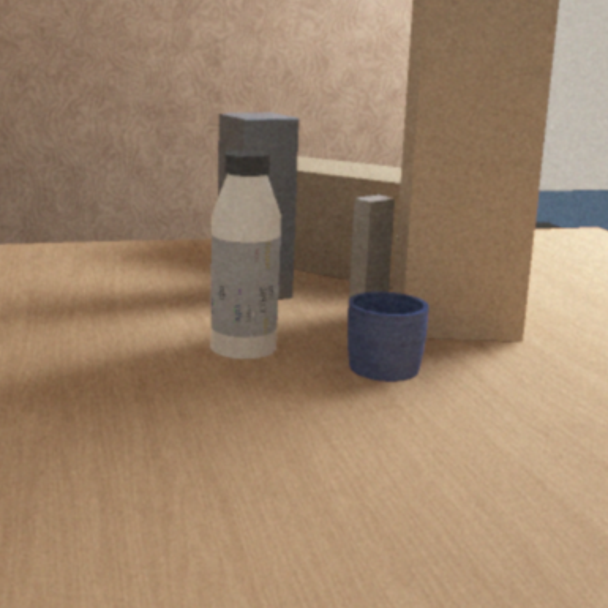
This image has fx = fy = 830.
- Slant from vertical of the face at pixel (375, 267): 0 deg
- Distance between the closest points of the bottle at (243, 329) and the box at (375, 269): 0.084 m
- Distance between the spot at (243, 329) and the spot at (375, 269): 0.132 m
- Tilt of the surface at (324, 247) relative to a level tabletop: 90 deg
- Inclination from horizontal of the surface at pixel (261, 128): 89 deg
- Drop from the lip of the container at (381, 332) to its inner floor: 0.039 m
